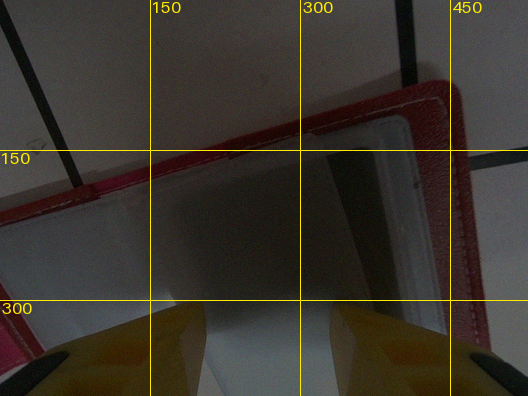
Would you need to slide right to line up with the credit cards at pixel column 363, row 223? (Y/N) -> Y
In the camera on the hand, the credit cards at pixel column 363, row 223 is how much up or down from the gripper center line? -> up: 1.1 inches
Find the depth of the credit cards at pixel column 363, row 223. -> 3.4 inches
